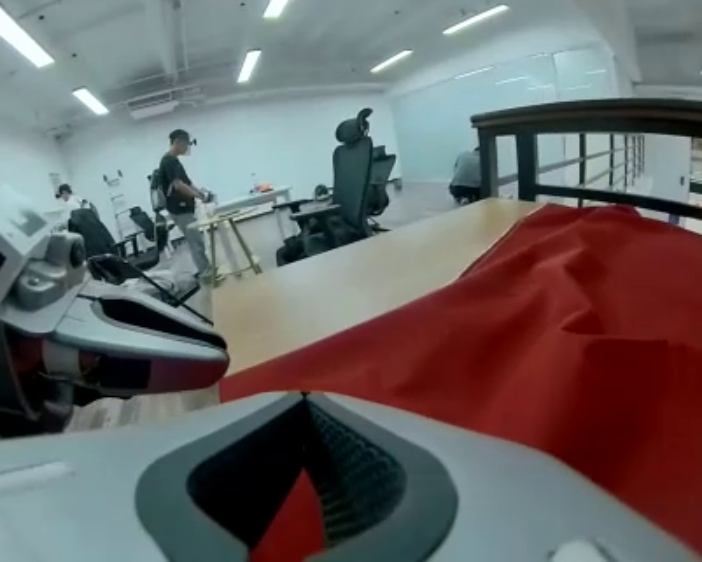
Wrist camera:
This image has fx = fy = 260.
Please tell me the depth of point (128, 42) as seen from the camera. Answer in metres. 2.15 meters
How far is point (128, 42) away from point (151, 44) (metres)? 0.37 meters
Compute the depth of point (151, 44) in camera coordinates. Answer in metres. 2.43 meters
I'm wondering how far point (105, 137) is from point (277, 123). Answer in metres. 3.86 meters
